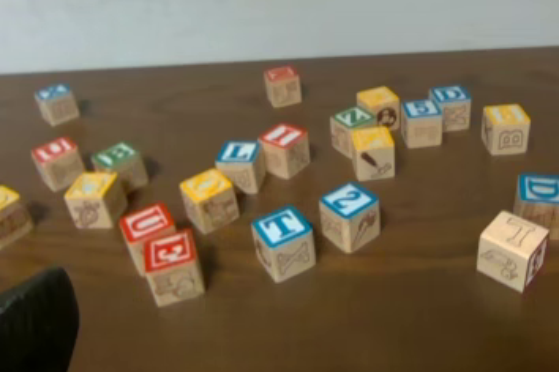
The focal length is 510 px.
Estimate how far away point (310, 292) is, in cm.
31.5
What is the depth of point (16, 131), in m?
0.522
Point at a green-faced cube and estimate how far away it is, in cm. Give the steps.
Location: (119, 159)
Edge pixels: (110, 147), (130, 190)
Span in the image = √((130 - 110)² + (190 - 147)²) = 47 px
Physical span ≈ 3.8 cm
Depth = focal length · physical span / span in the image = 510 · 3.8 / 47 = 41.2 cm
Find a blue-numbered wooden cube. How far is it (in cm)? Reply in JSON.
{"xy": [543, 191], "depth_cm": 33.3}
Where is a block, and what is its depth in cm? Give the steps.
Location: (512, 240)
Edge pixels: (481, 235), (540, 264)
Span in the image = √((540 - 481)² + (264 - 235)²) = 66 px
Physical span ≈ 3.8 cm
Depth = focal length · physical span / span in the image = 510 · 3.8 / 66 = 29.4 cm
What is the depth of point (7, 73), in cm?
65.8
